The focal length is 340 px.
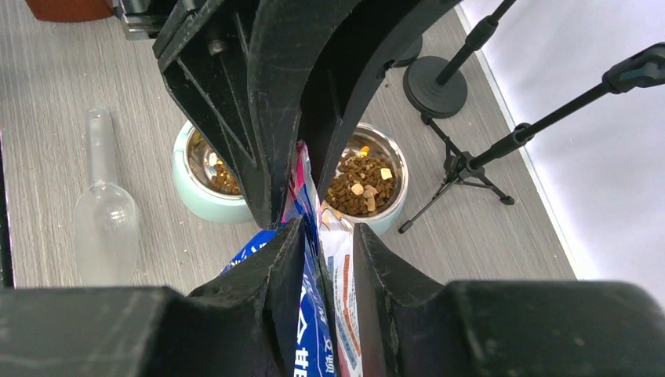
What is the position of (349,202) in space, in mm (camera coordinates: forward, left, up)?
(433, -19, -16)

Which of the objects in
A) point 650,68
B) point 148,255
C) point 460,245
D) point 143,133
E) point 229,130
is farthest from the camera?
point 460,245

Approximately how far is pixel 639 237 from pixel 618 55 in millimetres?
240

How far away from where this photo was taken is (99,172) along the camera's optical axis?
1.237 feet

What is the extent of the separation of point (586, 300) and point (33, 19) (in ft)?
2.097

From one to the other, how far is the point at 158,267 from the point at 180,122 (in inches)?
7.42

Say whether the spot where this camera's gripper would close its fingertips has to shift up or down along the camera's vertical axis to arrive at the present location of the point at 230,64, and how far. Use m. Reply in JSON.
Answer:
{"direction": "up", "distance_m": 0.061}

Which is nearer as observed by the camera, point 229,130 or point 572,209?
point 229,130

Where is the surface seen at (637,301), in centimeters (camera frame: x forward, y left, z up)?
(3.4, -3.1, -1.2)

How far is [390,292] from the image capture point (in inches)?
2.82

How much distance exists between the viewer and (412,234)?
47.9 cm

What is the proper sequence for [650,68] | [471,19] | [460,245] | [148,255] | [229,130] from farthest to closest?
[471,19]
[460,245]
[148,255]
[650,68]
[229,130]

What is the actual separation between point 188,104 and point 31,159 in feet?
1.314

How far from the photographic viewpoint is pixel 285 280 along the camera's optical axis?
10.0 cm

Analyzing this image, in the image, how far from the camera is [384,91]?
1.762 feet

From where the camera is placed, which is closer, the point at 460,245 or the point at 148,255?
the point at 148,255

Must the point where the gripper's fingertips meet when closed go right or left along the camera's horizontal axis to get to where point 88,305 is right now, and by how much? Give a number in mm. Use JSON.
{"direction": "left", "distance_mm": 21}

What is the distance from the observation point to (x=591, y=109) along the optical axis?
0.474m

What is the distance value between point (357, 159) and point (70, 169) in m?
0.358

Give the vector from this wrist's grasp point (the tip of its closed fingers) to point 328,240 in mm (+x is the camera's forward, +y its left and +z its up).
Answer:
(67, 1, -16)

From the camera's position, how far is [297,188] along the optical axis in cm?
14.4

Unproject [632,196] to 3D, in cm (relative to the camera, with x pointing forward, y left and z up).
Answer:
(44.6, -39.6, -1.0)

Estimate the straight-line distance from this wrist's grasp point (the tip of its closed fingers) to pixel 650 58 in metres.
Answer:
0.265

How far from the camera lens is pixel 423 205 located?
49.6 cm

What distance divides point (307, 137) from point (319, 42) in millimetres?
59

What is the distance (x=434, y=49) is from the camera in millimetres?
584
